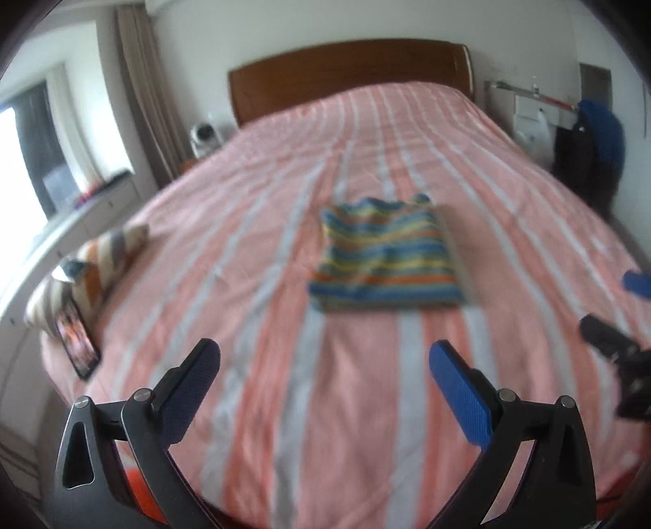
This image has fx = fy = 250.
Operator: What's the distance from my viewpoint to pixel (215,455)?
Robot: 0.190 m
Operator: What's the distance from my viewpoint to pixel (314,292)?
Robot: 0.288 m
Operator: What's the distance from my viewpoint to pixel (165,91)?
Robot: 1.528 m
